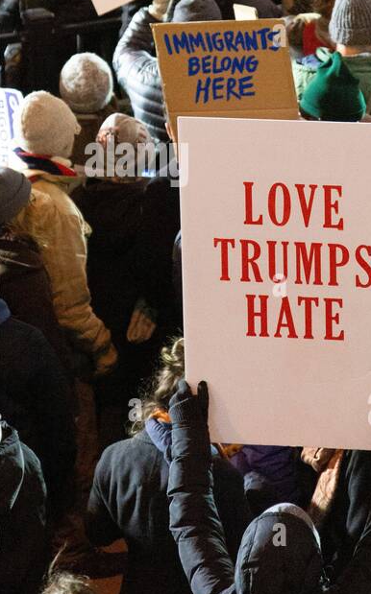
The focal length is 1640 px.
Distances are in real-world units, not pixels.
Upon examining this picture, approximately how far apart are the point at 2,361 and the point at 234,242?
1.06 metres

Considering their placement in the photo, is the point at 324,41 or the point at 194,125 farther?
the point at 324,41

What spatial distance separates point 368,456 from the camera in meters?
3.92

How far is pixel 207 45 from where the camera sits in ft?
17.4

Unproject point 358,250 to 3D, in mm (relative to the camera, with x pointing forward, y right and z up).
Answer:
(3773, 398, 106)

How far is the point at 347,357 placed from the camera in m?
3.83

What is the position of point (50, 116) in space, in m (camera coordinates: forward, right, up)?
(5.28, -0.44, 0.59)

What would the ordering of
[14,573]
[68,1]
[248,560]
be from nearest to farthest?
[248,560], [14,573], [68,1]

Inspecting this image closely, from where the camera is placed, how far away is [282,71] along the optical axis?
5323 millimetres

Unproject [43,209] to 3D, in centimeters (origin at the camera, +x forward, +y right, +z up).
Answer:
(524, -45, 28)

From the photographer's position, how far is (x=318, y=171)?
12.3ft

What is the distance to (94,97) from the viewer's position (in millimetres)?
5822

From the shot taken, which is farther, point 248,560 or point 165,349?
point 165,349

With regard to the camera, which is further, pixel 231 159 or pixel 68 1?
pixel 68 1

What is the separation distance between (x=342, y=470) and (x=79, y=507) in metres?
1.71

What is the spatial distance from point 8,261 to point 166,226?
714 mm

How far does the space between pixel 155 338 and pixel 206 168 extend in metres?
1.99

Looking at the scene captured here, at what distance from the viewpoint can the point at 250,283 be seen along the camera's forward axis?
3842mm

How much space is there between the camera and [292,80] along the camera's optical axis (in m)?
5.34

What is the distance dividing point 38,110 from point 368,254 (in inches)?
71.3

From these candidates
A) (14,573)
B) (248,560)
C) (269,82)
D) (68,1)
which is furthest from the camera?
(68,1)

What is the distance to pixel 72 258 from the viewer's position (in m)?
5.30

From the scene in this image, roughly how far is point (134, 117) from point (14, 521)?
219cm
